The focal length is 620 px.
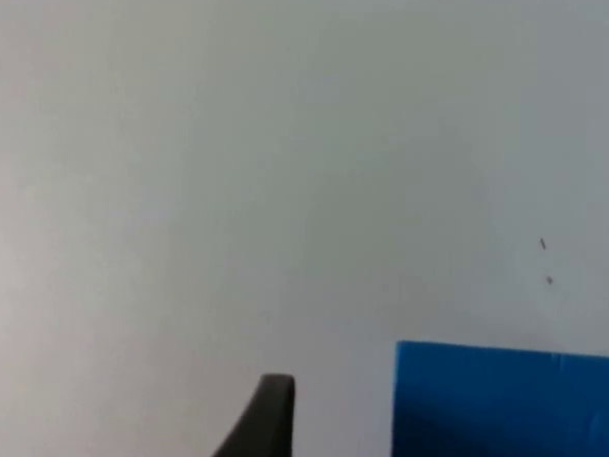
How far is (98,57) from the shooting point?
0.717 feet

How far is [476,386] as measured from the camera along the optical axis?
0.394 ft

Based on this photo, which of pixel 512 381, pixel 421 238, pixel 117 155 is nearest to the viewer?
pixel 512 381

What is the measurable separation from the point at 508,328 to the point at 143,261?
0.110 m

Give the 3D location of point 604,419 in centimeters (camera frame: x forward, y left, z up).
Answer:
(11.5, -5.5, -3.5)

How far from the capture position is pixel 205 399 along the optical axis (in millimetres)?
181

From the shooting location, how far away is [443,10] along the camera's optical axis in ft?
0.659

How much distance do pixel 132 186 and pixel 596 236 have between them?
14.0 centimetres

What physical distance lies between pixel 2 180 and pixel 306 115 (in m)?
0.104

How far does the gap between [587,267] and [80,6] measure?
18.7 cm

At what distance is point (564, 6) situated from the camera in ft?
0.637

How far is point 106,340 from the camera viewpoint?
19.1 centimetres

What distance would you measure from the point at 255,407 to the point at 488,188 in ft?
0.366

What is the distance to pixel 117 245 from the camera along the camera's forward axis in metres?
0.199

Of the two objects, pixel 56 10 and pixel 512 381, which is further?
pixel 56 10

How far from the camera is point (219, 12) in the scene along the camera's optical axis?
8.45 inches

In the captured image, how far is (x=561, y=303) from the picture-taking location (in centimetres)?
17.2

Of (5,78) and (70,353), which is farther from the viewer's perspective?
(5,78)

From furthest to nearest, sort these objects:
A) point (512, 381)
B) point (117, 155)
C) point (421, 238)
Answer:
point (117, 155)
point (421, 238)
point (512, 381)

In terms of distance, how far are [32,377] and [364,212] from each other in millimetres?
113

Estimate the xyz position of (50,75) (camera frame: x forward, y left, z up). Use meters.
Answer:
(0.219, 0.087, 0.052)

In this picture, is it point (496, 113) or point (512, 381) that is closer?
point (512, 381)

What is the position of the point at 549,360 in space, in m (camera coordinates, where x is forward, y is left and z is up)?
(0.120, -0.047, -0.025)
